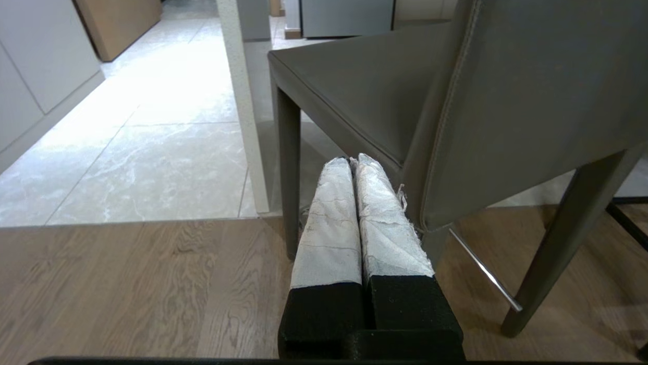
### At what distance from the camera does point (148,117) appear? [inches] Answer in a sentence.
The camera sees point (148,117) at a depth of 61.6 inches.

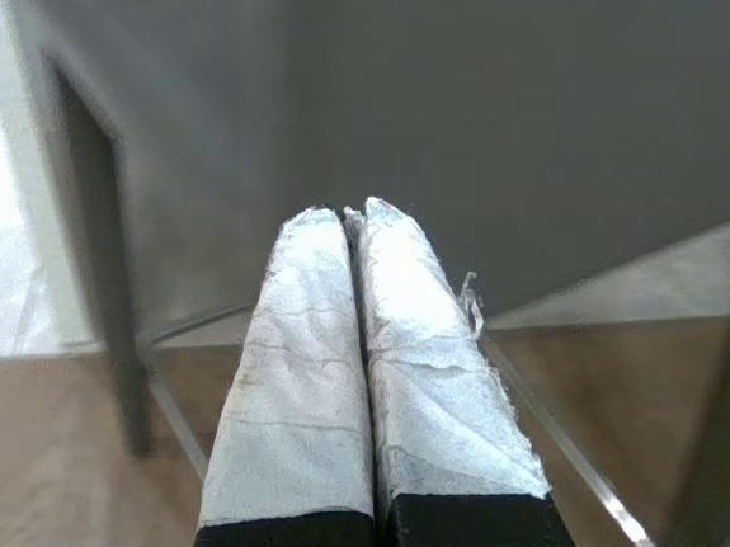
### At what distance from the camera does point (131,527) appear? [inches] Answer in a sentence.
The camera sees point (131,527) at a depth of 33.6 inches.

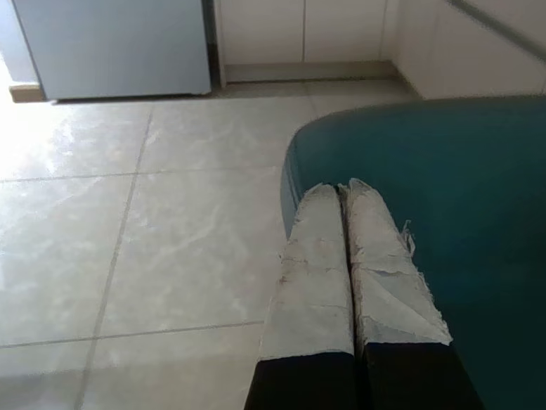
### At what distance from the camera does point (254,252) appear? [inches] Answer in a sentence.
The camera sees point (254,252) at a depth of 42.9 inches.

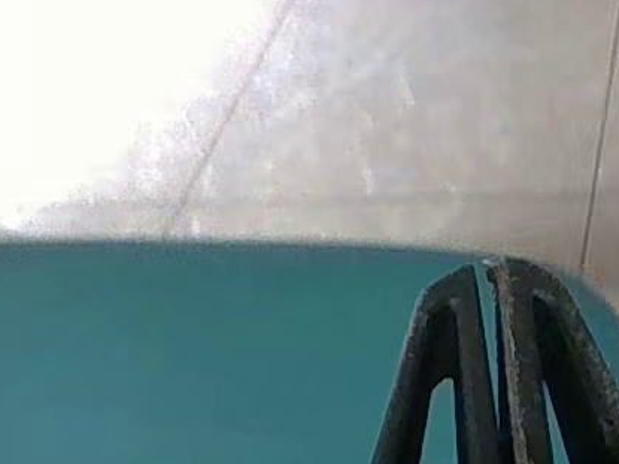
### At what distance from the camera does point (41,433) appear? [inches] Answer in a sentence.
The camera sees point (41,433) at a depth of 12.3 inches.

